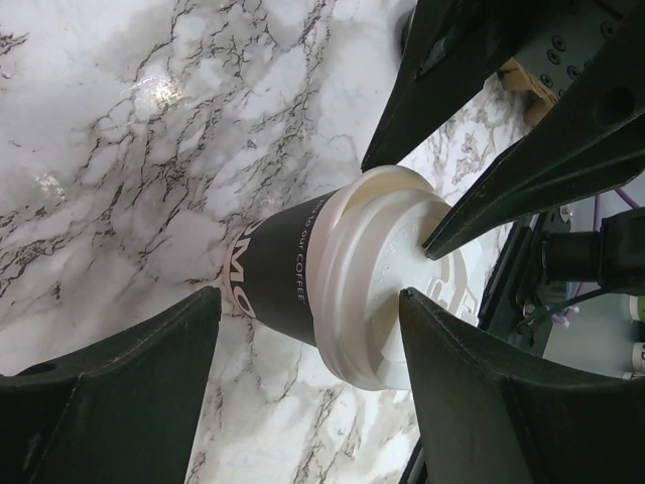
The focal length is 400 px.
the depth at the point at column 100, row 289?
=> 7.5 inches.
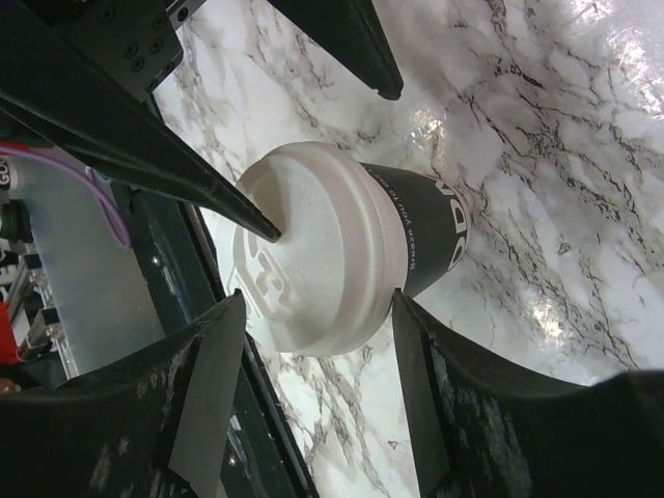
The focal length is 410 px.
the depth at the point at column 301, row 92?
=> 11.9 inches.
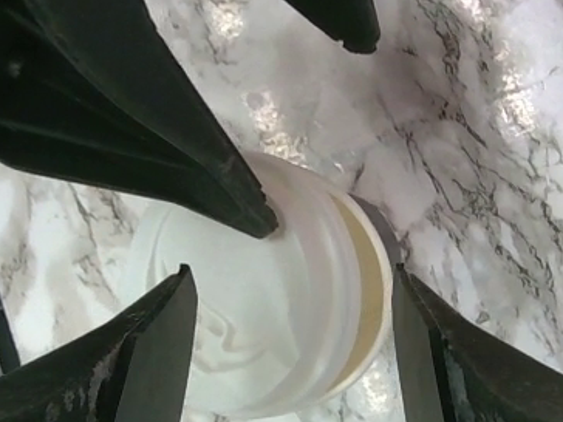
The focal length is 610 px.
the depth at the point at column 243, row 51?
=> 12.8 inches.
